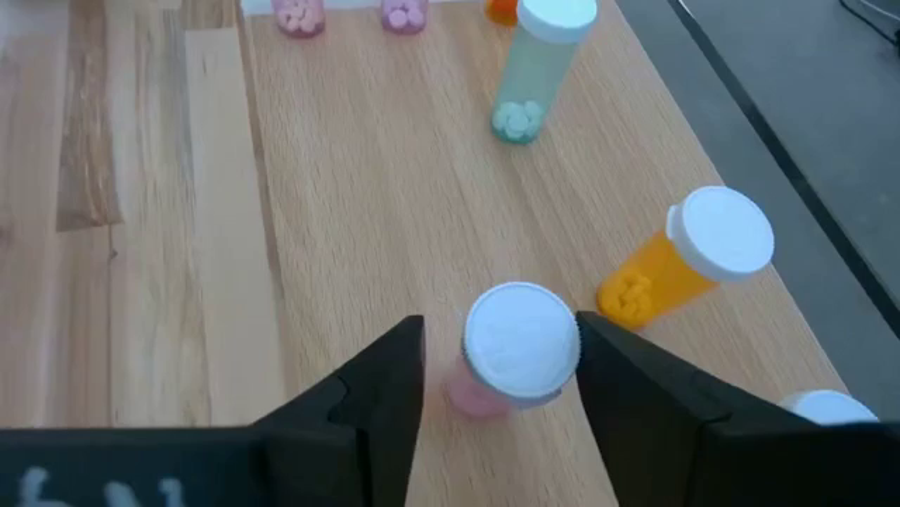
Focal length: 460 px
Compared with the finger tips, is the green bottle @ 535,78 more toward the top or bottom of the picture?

The green bottle @ 535,78 is closer to the top edge than the finger tips.

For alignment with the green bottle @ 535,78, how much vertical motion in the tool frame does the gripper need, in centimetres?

Estimate: 6 cm up.

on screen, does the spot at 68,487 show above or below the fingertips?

In the 2D image, the spot at 68,487 is below the fingertips.

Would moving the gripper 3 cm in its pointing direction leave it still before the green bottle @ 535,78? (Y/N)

Y.

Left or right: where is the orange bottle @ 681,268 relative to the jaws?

Right!

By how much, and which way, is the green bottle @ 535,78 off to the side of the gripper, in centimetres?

My estimate is 2 cm to the right.

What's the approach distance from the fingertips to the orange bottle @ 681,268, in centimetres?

2 cm in the pointing direction.

